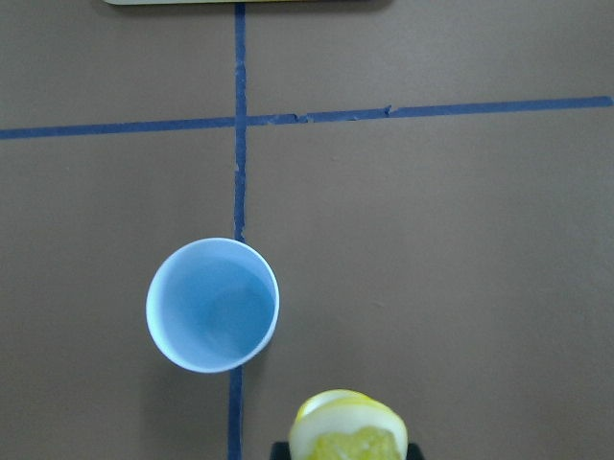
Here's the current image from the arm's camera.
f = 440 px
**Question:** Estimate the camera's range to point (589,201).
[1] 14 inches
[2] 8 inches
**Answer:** 1

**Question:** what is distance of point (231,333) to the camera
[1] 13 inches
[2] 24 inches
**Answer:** 1

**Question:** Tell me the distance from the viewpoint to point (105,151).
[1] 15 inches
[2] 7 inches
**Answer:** 1

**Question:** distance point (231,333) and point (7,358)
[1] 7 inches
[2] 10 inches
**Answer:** 1

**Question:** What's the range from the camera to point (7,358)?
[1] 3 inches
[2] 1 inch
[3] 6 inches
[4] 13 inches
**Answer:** 4

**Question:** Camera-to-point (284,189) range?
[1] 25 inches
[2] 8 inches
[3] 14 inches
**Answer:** 3

